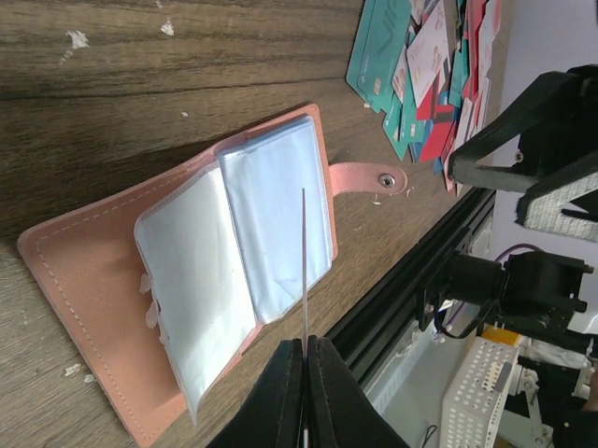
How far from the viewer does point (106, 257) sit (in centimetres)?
12.5

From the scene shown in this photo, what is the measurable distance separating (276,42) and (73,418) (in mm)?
181

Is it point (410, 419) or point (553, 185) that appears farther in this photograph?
point (410, 419)

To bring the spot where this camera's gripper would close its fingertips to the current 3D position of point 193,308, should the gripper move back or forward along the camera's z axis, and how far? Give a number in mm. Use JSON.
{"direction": "forward", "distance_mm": 53}

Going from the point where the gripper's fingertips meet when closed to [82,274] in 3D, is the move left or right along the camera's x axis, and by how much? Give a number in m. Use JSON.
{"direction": "left", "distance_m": 0.073}

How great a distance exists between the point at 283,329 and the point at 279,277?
0.165 feet

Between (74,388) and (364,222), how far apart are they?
0.217 meters

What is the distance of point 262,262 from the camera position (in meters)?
0.183

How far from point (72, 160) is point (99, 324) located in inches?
2.24

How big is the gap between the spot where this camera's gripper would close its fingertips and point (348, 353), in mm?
235

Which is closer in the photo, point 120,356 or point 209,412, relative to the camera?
point 120,356

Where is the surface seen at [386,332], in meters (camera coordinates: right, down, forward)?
(0.085, 0.108, 0.374)

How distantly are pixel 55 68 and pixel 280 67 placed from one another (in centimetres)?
10.3

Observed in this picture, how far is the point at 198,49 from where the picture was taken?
0.474 feet

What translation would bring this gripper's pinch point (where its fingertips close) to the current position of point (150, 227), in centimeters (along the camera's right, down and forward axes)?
(-5.2, -3.5, 2.7)

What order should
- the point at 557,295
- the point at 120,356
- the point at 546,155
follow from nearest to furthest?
the point at 120,356, the point at 546,155, the point at 557,295

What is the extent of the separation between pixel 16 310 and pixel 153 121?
77mm

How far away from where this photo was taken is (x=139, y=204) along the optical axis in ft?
0.426

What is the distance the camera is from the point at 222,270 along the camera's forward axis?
0.161m

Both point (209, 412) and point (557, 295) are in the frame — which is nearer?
point (209, 412)

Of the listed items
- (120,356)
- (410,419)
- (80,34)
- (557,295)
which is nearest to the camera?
(80,34)

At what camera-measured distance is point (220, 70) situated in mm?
155

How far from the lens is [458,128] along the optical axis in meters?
0.434

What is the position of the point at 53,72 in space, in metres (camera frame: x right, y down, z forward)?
(-0.074, -0.046, 0.108)

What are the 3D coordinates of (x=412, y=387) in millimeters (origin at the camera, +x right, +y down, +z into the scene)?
(146, 214, 484)

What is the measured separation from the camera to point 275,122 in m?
0.185

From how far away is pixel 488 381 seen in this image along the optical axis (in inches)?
26.63
